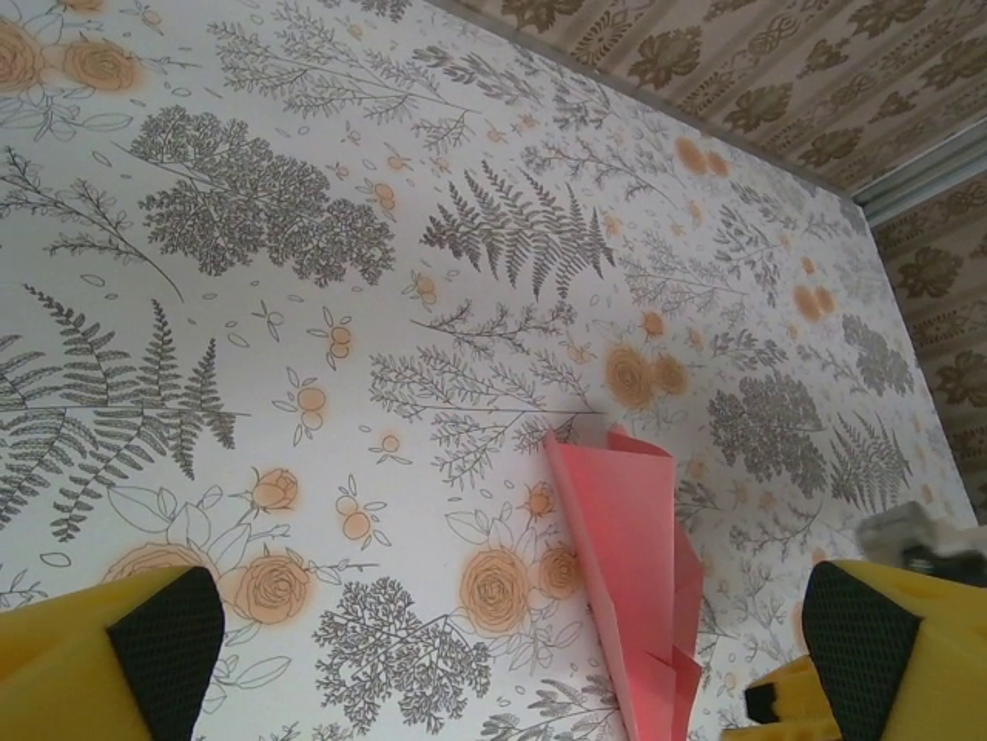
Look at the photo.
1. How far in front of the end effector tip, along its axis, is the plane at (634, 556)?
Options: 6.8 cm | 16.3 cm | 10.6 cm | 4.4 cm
16.3 cm
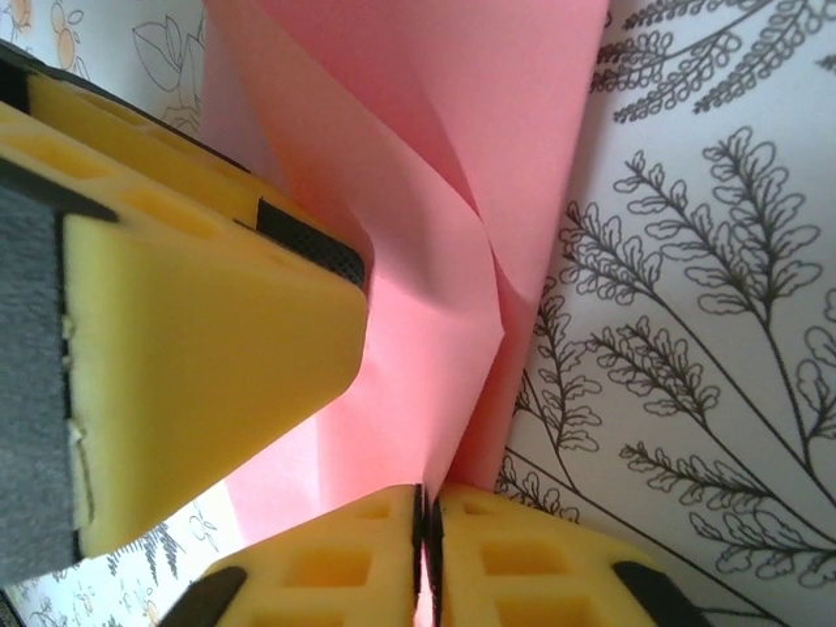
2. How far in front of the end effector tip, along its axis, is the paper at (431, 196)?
1.3 cm.
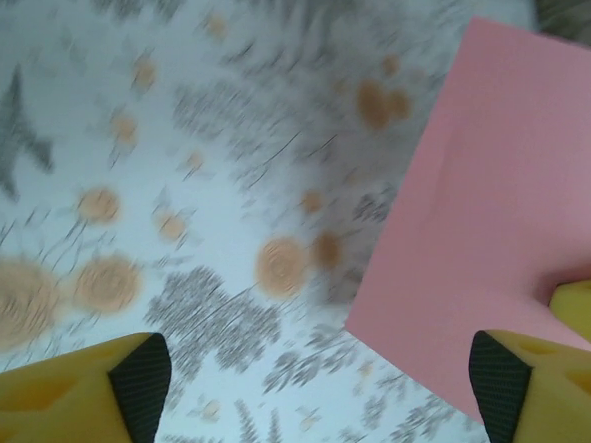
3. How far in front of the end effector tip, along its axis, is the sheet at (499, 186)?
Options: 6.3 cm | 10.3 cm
10.3 cm
